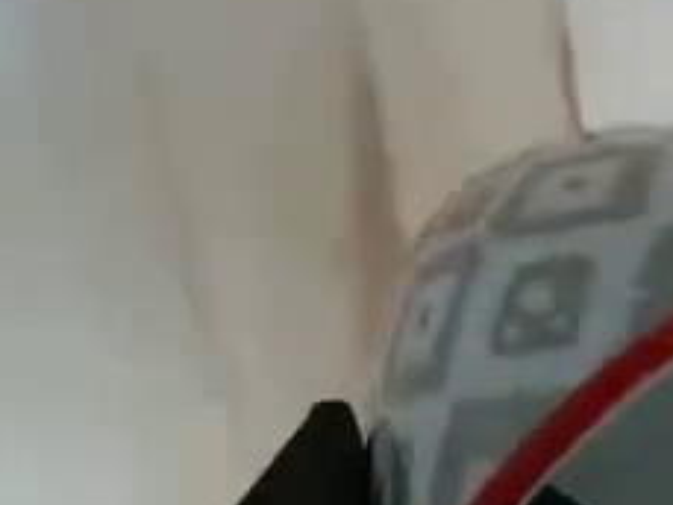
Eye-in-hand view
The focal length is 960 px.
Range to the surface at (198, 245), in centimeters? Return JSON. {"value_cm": 21.7}
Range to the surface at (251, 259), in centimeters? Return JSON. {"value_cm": 21.9}
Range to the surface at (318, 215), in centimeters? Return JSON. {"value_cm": 22.0}
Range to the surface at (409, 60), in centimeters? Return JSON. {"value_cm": 21.7}
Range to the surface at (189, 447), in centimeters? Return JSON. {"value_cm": 22.4}
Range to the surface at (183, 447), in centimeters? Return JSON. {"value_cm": 22.3}
